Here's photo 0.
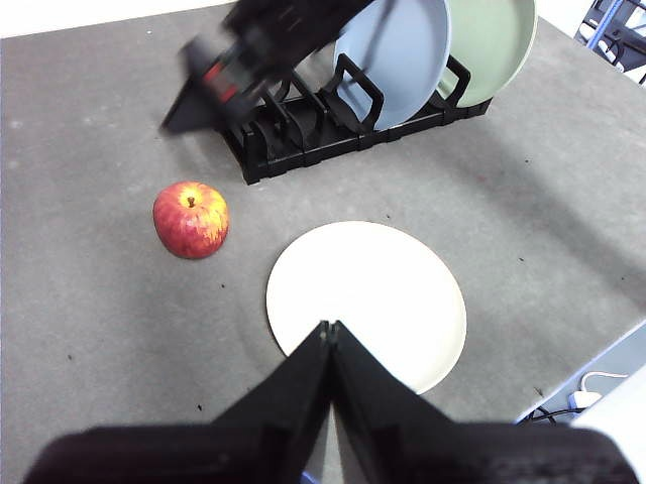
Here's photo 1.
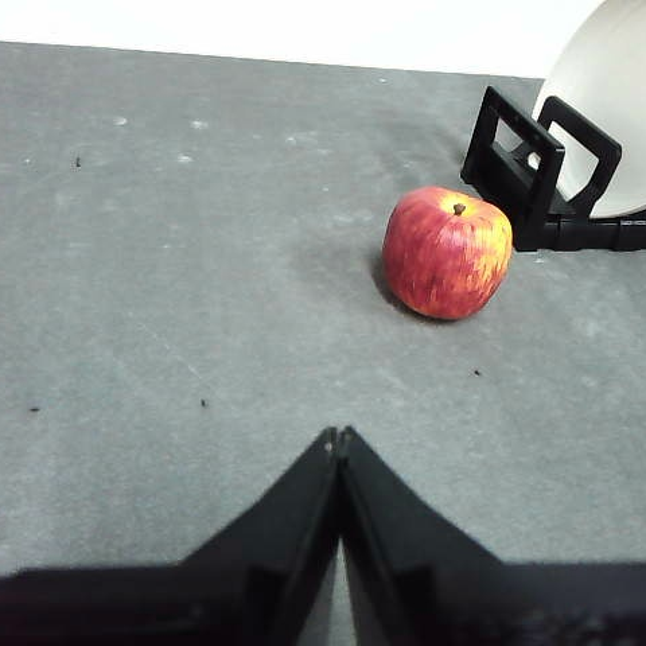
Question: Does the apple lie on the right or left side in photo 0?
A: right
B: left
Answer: B

